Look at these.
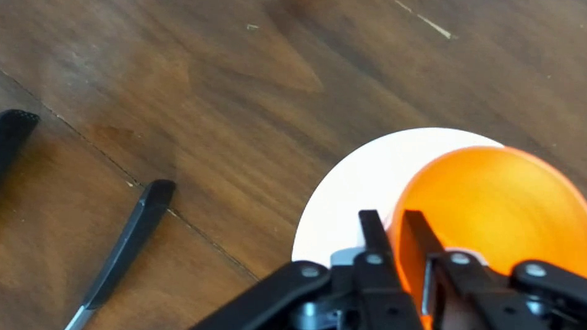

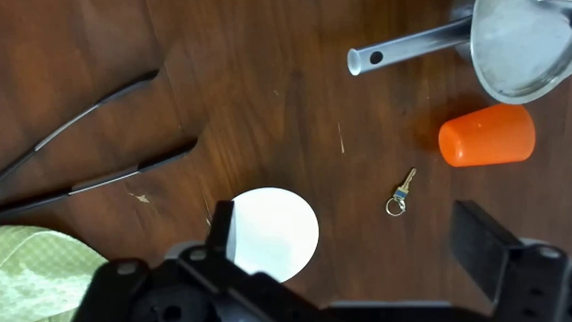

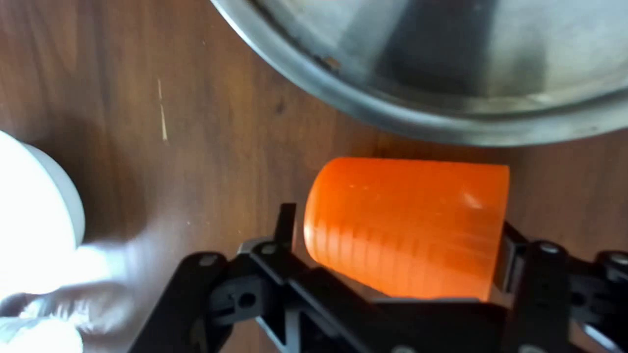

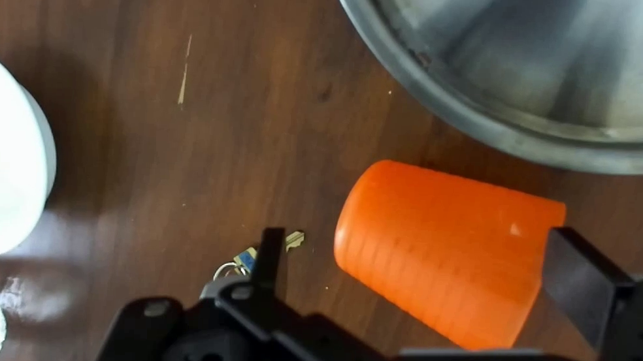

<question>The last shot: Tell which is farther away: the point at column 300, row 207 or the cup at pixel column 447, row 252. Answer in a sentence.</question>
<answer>Of the point at column 300, row 207 and the cup at pixel column 447, row 252, the one sitting further away is the point at column 300, row 207.</answer>
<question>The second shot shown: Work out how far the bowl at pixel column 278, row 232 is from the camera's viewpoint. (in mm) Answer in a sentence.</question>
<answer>The estimated depth of the bowl at pixel column 278, row 232 from the camera is 508 mm.</answer>
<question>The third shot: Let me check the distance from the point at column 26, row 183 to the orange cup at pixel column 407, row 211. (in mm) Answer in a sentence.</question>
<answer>Between the point at column 26, row 183 and the orange cup at pixel column 407, row 211, the distance is 313 mm.</answer>
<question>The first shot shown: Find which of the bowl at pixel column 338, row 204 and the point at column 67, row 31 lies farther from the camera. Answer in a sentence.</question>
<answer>Between the point at column 67, row 31 and the bowl at pixel column 338, row 204, the one that lies farther from the camera is the point at column 67, row 31.</answer>
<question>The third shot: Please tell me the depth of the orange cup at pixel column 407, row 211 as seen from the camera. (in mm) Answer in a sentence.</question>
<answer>Relative to the camera, the orange cup at pixel column 407, row 211 sits at a depth of 157 mm.</answer>
